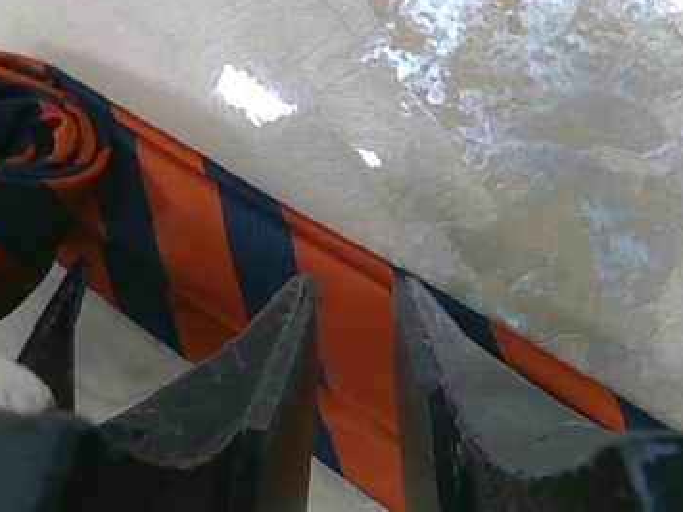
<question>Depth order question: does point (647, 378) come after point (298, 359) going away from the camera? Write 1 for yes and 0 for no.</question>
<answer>1</answer>
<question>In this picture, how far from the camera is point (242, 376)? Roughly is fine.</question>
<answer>4 inches.</answer>
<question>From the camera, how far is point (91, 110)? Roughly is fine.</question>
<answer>9 inches.</answer>
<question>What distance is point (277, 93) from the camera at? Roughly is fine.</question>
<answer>8 inches.</answer>
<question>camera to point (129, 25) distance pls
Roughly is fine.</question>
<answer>9 inches.</answer>
